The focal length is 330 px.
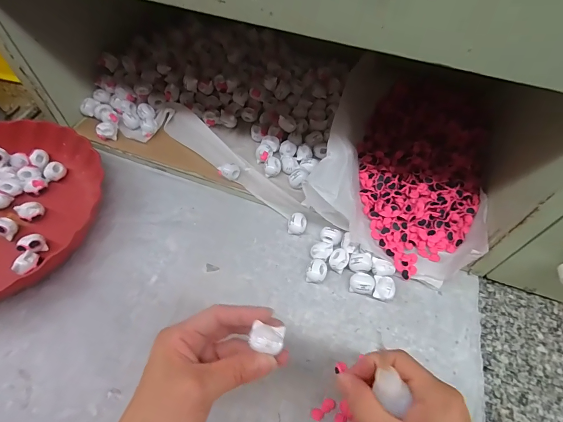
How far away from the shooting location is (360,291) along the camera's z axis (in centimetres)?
35.9

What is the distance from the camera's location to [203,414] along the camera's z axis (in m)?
0.212

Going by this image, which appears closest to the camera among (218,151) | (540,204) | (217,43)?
(540,204)

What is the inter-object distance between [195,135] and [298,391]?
0.339m

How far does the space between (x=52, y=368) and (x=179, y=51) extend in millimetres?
451

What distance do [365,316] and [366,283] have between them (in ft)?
0.113

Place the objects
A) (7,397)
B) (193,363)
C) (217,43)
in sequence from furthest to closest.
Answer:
1. (217,43)
2. (7,397)
3. (193,363)

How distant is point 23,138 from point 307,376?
471 millimetres

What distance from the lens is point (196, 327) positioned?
9.49 inches

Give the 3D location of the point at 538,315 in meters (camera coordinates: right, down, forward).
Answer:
(0.278, 0.112, 0.357)

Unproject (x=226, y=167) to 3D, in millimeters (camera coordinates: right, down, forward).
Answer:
(-69, -54, 411)

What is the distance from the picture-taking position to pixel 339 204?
33.9 centimetres

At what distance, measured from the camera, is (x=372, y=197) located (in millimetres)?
394

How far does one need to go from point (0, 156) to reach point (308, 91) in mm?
417

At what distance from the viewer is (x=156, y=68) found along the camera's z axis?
49.1 cm

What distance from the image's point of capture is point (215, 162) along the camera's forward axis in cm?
43.4

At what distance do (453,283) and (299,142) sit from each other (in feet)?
0.833

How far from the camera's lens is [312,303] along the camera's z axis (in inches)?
14.00

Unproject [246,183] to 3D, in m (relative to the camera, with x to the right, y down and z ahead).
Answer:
(-0.044, -0.035, 0.420)

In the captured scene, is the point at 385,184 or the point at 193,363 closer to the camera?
the point at 193,363

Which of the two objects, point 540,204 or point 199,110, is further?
point 199,110

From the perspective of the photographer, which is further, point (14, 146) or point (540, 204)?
point (14, 146)

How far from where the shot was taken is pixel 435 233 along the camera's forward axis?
376 millimetres
